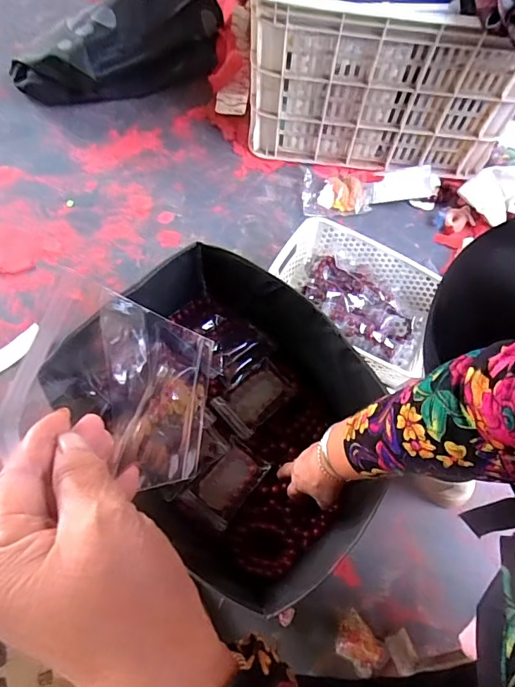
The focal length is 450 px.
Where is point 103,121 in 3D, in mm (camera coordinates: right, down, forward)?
(-333, -479, 1018)

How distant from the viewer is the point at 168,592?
0.155 m

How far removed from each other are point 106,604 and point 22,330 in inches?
29.32

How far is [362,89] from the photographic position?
0.813m

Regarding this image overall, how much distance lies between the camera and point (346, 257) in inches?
31.82

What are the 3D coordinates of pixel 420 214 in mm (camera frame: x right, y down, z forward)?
(333, -258, 916)

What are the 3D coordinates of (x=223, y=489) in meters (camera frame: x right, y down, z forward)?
(-0.049, 0.212, 0.634)

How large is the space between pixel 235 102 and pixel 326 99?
26.0 cm

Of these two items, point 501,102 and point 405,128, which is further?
point 405,128

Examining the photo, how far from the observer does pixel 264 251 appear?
875mm

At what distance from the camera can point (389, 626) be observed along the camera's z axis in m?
0.618

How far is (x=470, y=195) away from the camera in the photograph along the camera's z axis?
2.921 ft

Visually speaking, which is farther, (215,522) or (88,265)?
(88,265)

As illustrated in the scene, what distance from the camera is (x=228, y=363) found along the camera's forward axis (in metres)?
0.699

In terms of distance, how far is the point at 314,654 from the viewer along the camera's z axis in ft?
1.952

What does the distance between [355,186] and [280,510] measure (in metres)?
0.657

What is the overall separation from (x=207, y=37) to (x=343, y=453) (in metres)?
1.014

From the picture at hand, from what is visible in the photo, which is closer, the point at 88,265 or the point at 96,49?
the point at 88,265

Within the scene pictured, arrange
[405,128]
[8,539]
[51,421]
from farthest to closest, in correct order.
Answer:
[405,128], [51,421], [8,539]

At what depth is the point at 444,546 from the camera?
0.665 metres

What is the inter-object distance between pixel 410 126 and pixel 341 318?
424 millimetres

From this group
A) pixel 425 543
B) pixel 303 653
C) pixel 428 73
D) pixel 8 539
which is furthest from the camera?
pixel 428 73

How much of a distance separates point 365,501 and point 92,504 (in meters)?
0.532
